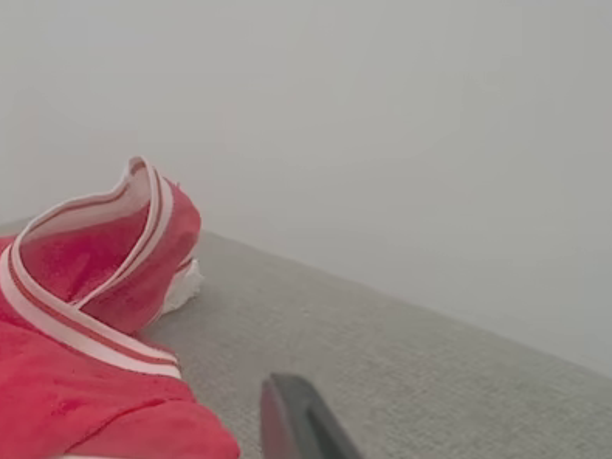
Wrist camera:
Which has the larger distance to the camera, the point at x=144, y=259 or the point at x=459, y=124?
point at x=459, y=124
i need the depth for the point at x=273, y=335
Use centimetres.
36.9
Which is nearer to us in this shot, the point at x=429, y=397 or the point at x=536, y=28?
point at x=429, y=397
Is the separation between the point at x=591, y=208 and the camera under 88 cm? (Y/N)
Y
Can you tell how far the point at x=312, y=287 is from the camera? Use centimetres.
41.4
